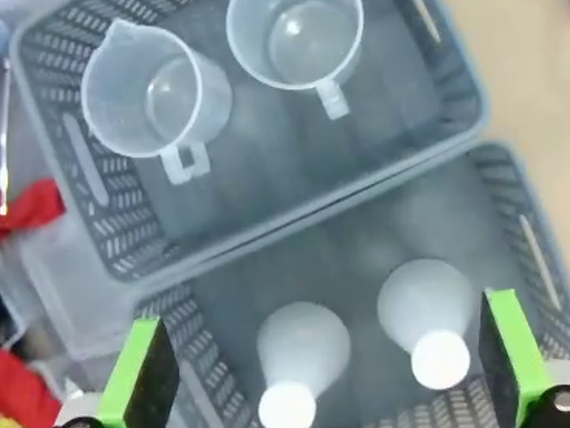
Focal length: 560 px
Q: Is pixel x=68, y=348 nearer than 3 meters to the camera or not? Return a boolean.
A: True
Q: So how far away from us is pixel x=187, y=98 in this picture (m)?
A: 0.500
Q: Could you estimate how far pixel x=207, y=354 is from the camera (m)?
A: 0.493
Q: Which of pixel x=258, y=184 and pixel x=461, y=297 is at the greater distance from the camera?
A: pixel x=258, y=184
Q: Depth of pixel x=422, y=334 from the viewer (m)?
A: 0.382
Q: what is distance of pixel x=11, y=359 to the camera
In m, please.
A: 1.398
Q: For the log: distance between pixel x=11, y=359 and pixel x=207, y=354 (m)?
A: 1.168
